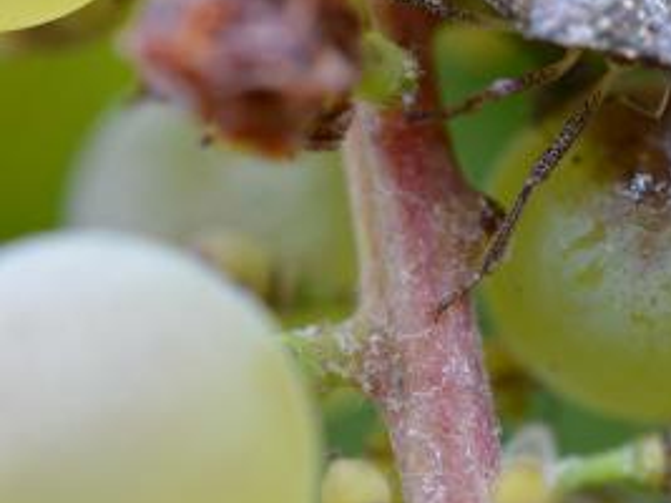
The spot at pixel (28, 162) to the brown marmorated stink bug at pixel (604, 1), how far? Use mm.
They're about 34 mm apart.
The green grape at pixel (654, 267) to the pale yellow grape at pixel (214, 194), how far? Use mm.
They're about 29 mm apart.
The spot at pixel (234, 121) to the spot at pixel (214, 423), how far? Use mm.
They're about 10 mm apart.
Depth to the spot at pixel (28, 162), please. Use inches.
About 5.7 in from the camera.
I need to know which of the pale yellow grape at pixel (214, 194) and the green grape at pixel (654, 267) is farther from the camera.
The pale yellow grape, it's more distant.
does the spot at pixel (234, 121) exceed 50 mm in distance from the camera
Yep.
